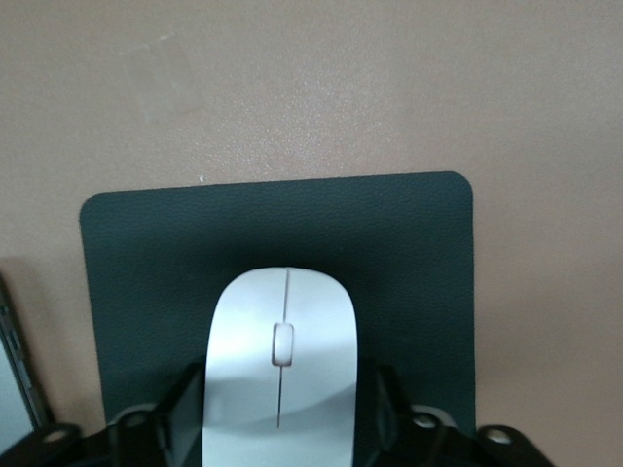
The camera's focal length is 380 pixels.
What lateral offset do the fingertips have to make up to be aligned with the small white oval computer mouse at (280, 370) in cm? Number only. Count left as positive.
+0.2
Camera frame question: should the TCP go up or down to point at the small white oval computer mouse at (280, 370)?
up
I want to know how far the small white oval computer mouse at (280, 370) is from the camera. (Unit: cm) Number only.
14.1
